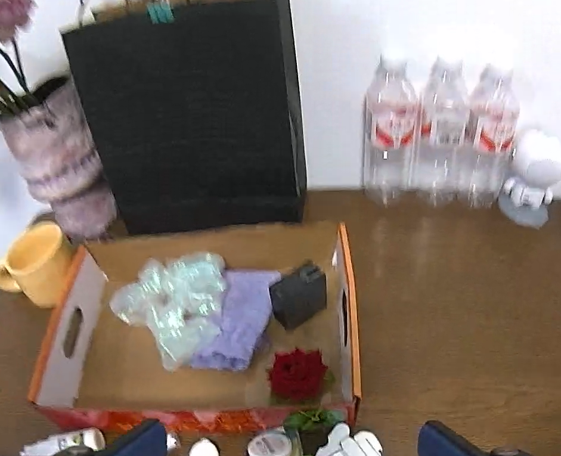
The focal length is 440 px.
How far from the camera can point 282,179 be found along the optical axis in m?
0.544

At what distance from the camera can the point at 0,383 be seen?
477mm

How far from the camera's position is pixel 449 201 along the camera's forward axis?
0.636 metres

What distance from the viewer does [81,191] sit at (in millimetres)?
612

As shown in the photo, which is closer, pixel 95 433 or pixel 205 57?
pixel 95 433

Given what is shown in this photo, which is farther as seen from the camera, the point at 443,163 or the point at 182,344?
the point at 443,163

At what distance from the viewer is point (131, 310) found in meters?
0.502

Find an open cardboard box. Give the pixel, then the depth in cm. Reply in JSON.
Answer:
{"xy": [68, 332], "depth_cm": 48.2}

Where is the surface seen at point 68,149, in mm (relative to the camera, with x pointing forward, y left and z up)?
(556, 287, 118)

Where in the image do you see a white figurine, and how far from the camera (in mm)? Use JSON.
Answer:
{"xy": [533, 171], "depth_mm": 540}

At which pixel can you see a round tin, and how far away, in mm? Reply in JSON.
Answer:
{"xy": [273, 449], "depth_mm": 362}

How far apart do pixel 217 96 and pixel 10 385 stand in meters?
0.439

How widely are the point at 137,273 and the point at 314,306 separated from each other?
243 mm

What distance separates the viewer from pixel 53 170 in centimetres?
55.4

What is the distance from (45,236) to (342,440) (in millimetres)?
488

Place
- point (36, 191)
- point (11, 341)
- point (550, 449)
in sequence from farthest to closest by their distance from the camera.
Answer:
1. point (36, 191)
2. point (11, 341)
3. point (550, 449)

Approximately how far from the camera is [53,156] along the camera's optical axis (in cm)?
54.5

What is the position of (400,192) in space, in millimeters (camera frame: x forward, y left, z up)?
(653, -179, 58)

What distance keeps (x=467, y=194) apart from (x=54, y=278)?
60.2 cm

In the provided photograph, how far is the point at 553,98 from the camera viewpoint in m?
0.524
